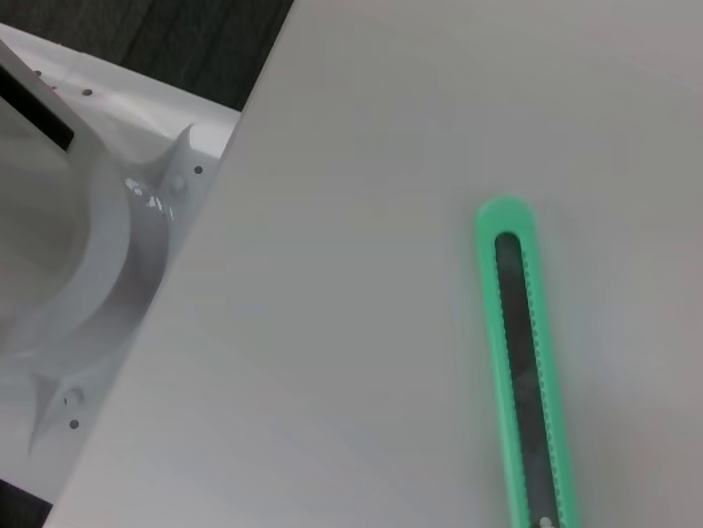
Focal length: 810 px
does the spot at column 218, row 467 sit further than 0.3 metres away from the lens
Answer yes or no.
No.
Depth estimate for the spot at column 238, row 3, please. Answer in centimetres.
106 centimetres from the camera.
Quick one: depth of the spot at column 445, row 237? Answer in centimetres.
Roughly 21 centimetres from the viewpoint.
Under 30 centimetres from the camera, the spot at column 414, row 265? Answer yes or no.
Yes.
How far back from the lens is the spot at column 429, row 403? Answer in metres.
The depth is 0.20 metres.
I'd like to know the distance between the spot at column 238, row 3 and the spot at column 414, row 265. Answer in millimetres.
My estimate is 924 millimetres.
